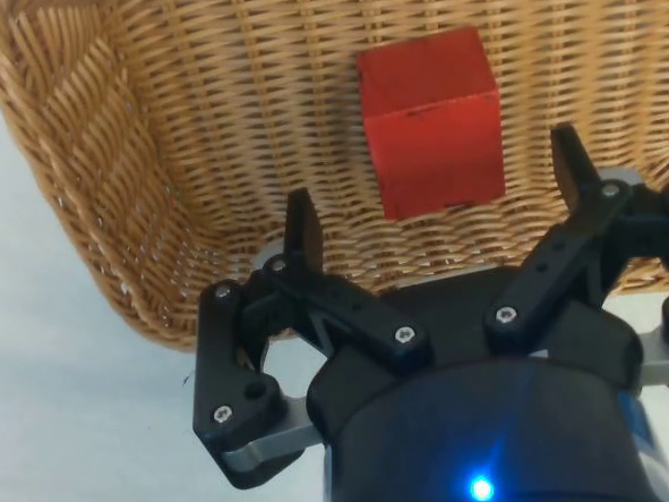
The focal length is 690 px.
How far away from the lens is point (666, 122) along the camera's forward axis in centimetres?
31.5

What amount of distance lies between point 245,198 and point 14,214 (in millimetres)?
121

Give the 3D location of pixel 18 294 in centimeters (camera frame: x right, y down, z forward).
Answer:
(-17.8, 2.4, 39.5)

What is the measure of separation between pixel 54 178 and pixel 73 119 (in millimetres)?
23

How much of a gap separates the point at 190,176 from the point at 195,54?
0.198ft

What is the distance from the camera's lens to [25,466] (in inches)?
20.42

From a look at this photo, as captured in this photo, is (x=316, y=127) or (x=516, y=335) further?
(x=316, y=127)

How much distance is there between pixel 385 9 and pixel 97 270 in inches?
6.28

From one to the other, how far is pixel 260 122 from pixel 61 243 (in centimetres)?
13.8

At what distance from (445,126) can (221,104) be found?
4.10 inches

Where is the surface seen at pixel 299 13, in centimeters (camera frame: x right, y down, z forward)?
(-1.4, -9.4, 27.7)

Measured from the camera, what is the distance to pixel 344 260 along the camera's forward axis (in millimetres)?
340

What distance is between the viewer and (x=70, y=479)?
0.534 m

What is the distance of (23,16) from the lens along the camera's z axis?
0.231 meters

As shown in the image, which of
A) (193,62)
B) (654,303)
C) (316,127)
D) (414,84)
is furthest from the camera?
(654,303)

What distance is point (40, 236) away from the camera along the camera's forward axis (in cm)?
36.7

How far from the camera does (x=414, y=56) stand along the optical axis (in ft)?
0.898

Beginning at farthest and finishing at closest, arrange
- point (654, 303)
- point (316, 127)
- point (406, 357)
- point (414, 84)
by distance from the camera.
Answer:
point (654, 303) → point (316, 127) → point (414, 84) → point (406, 357)

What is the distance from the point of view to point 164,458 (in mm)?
519

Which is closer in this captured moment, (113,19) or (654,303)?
(113,19)

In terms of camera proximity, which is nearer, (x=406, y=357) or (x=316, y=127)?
(x=406, y=357)

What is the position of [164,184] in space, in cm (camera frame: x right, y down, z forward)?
(-7.9, -3.1, 32.5)

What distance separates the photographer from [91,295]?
398 millimetres
